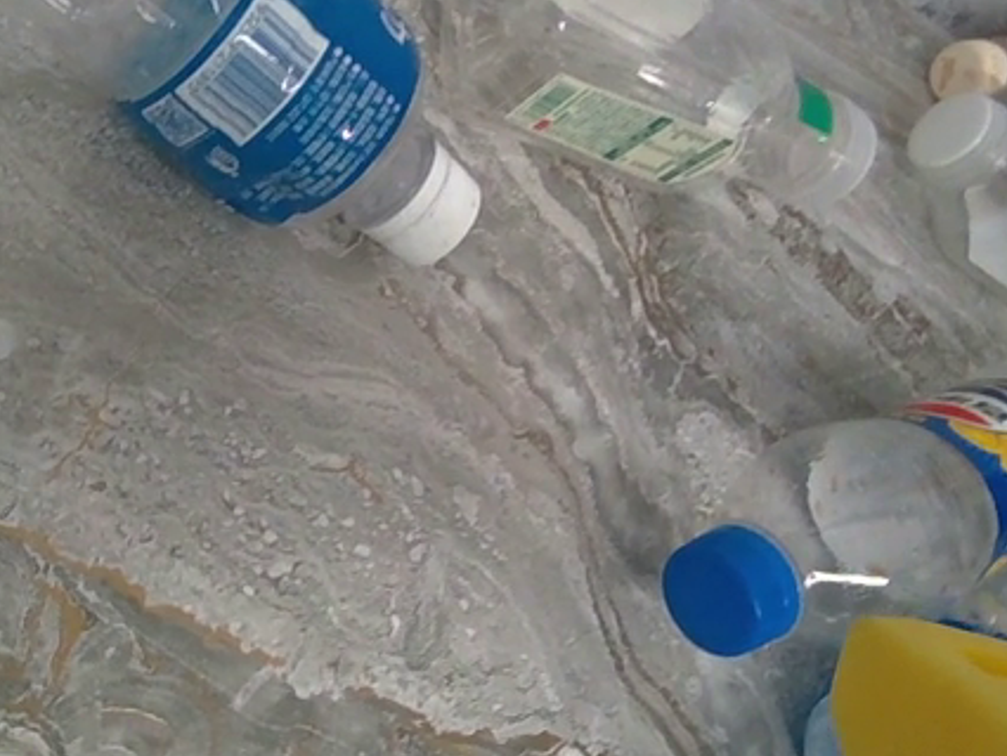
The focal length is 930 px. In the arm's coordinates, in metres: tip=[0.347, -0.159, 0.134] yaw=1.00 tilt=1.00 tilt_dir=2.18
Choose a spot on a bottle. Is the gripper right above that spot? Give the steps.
Bottle: pixel (594, 43)
Going straight down, the gripper lands at: (80, 713)
Error right in the picture ≈ 0.102 m
Error up in the picture ≈ 0.171 m
Picture right, in the arm's axes = (cos(yaw), sin(yaw)) = (cos(1.00), sin(1.00)) = (0.540, 0.841)
Picture up, in the arm's axes = (-sin(yaw), cos(yaw)) = (-0.841, 0.540)
Move = error right × picture right + error up × picture up = 0.102 × (0.540, 0.841) + 0.171 × (-0.841, 0.540) = (-0.089, 0.178) m
New position = tip + move = (0.347, -0.159) + (-0.089, 0.178) = (0.258, 0.019) m
Distance to move = √((-0.089)² + 0.178²) = 0.199 m
Lined up (within 0.02 m)? 0.199 ≥ 0.02, so no
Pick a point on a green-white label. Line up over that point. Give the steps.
Green-white label: pixel (655, 145)
Going straight down, the gripper lands at: (80, 713)
Error right in the picture ≈ 0.147 m
Error up in the picture ≈ 0.168 m
Picture right, in the arm's axes = (cos(yaw), sin(yaw)) = (cos(1.00), sin(1.00)) = (0.540, 0.841)
Picture up, in the arm's axes = (-sin(yaw), cos(yaw)) = (-0.841, 0.540)
Move = error right × picture right + error up × picture up = 0.147 × (0.540, 0.841) + 0.168 × (-0.841, 0.540) = (-0.062, 0.214) m
New position = tip + move = (0.347, -0.159) + (-0.062, 0.214) = (0.285, 0.055) m
Distance to move = √((-0.062)² + 0.214²) = 0.223 m
Lined up to begin with (within 0.02 m)? 0.223 ≥ 0.02, so no
